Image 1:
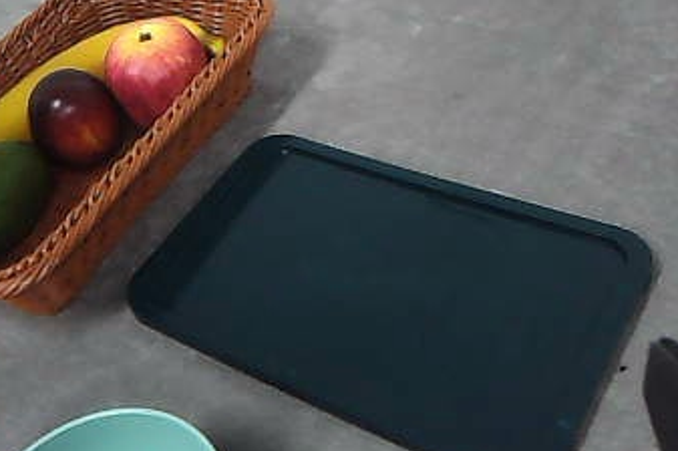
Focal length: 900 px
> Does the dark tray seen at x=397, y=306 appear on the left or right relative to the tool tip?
right
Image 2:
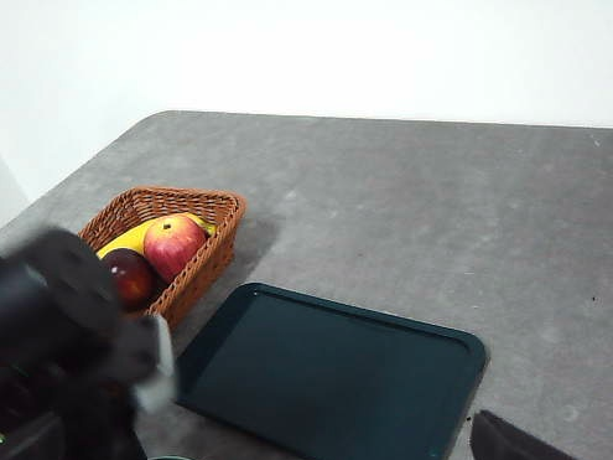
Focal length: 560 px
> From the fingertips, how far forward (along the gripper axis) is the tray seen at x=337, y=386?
32.0 cm
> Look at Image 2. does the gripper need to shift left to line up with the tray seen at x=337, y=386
nope
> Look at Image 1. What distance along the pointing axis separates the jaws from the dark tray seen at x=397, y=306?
32.2 cm
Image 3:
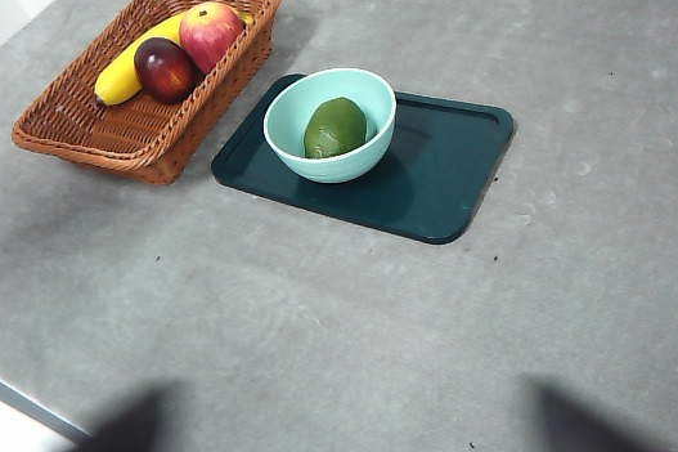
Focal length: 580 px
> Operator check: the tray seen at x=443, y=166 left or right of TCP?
right
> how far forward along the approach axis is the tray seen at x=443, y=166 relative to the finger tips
41.4 cm
